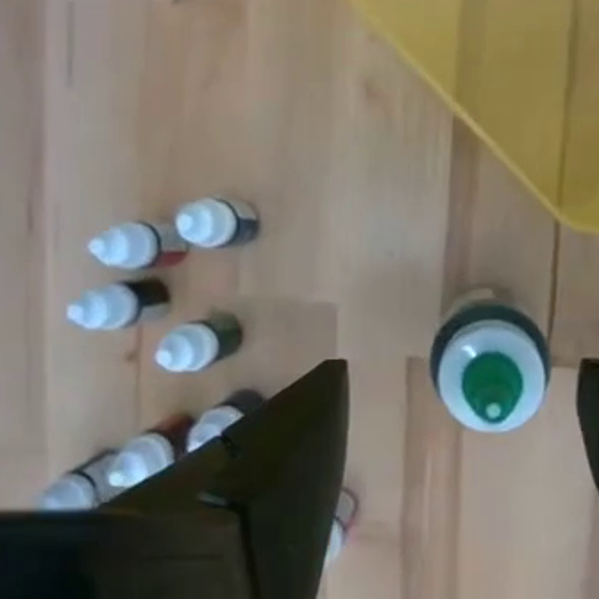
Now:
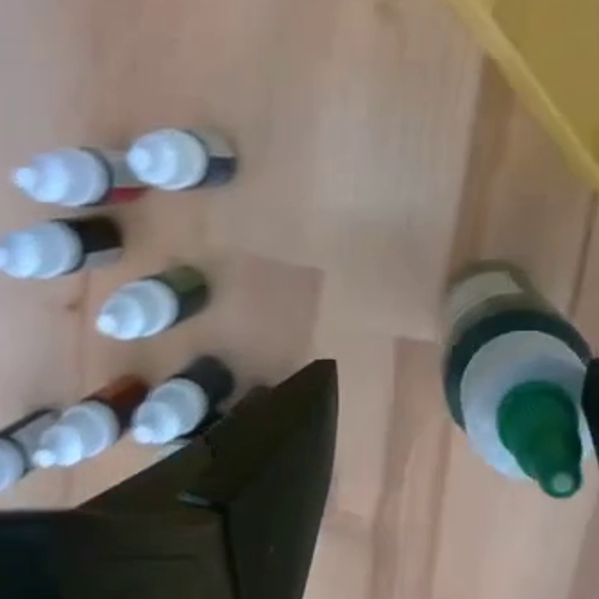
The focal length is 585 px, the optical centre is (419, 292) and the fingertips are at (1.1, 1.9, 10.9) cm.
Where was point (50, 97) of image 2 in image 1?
[109, 184]
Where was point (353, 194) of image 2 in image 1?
[357, 239]
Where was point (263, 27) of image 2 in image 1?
[274, 114]
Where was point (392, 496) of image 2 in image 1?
[414, 504]
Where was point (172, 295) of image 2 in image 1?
[213, 335]
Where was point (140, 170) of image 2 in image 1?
[184, 232]
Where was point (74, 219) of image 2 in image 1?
[132, 280]
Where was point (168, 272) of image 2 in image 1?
[209, 317]
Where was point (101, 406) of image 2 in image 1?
[158, 437]
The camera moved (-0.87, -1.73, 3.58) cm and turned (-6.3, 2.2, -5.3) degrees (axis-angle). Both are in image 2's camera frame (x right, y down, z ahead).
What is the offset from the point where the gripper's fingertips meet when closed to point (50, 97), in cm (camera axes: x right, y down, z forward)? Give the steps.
Match in image 1: (109, 184)
Lens distortion: small
With the camera's turn undone = (109, 184) rotated by (6.3, -2.2, 5.3) degrees = (85, 82)
Disparity in x = 85 − 50 = 35 px
Pixels from centre = 85 − 419 = -334 px
Depth = (focal length × move right − pixels from centre × move ahead) ÷ disparity = (585 × (-0.87) − (-334) × 3.58) ÷ 35 = (-508.95 − (-1195.72)) ÷ 35 = 686.77 ÷ 35 = 19.6 cm
Right of the camera ≈ -12.5 cm
Down from the camera ≈ -6.6 cm
Offset = (right, down, depth) − fingertips = (-12.5, -6.6, 19.6) − (1.1, 1.9, 10.9) = (-13.6, -8.5, 8.7) cm
Is that point where the fingertips would close? no
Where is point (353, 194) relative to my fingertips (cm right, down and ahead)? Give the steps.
Match in image 1: (357, 239)
Lens distortion: small
With the camera's turn undone = (357, 239) rotated by (6.3, -2.2, 5.3) degrees = (341, 166)
Disparity in y = 166 − 194 = -28 px
Pixels from centre = 166 − 292 = -126 px
Depth = (focal length × move down − pixels from centre × move ahead) ÷ disparity = (585 × (-1.73) − (-126) × 3.58) ÷ (-28) = (-1012.05 − (-451.08)) ÷ (-28) = -560.97 ÷ (-28) = 20.0 cm
Right of the camera = (x − centre x) × depth ÷ focal length = (353 − 419) × 20.0 ÷ 585 = -2.3 cm
Down from the camera = (y − centre y) × depth ÷ focal length = (194 − 292) × 20.0 ÷ 585 = -3.4 cm
Offset = (right, down, depth) − fingertips = (-2.3, -3.4, 20.0) − (1.1, 1.9, 10.9) = (-3.4, -5.3, 9.1) cm
Is that point where the fingertips would close? no
